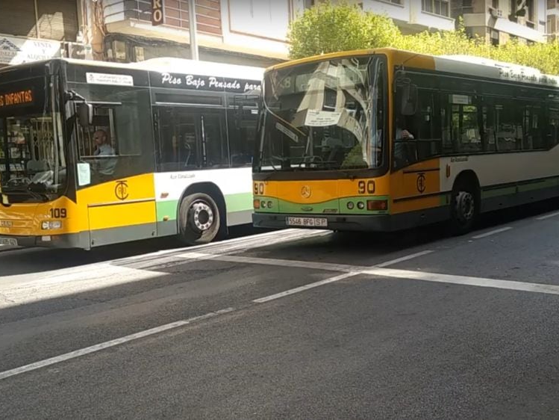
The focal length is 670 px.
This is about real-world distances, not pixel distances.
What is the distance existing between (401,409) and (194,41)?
14.9m

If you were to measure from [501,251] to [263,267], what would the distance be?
3.52m

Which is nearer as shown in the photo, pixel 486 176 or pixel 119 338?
pixel 119 338

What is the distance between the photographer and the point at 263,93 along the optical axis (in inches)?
429

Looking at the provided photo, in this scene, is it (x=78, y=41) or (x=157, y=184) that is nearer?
(x=157, y=184)

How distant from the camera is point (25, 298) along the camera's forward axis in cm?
803

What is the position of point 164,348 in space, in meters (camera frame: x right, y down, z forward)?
(-0.96, 1.16, 5.62)

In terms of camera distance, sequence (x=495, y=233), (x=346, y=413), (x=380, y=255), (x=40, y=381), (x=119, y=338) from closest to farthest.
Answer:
(x=346, y=413) < (x=40, y=381) < (x=119, y=338) < (x=380, y=255) < (x=495, y=233)

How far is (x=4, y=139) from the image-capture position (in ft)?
34.6

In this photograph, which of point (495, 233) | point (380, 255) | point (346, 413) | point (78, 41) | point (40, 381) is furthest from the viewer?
point (78, 41)

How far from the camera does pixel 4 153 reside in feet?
34.7

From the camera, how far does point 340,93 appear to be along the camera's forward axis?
9.95 metres

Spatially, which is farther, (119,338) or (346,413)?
(119,338)

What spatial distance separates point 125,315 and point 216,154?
5.95 m

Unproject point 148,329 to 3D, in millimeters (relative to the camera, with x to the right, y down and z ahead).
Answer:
(-1212, 1106, 6228)

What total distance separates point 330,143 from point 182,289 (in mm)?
3373

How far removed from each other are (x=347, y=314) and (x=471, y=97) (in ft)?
21.7

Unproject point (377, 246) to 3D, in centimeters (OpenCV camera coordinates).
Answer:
(156, 59, 1067)

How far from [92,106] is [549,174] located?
32.0 feet

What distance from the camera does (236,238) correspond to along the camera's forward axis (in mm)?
12888

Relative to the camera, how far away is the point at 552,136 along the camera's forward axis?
1453cm

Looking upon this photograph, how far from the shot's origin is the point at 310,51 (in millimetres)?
21683

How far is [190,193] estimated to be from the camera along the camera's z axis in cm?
1201
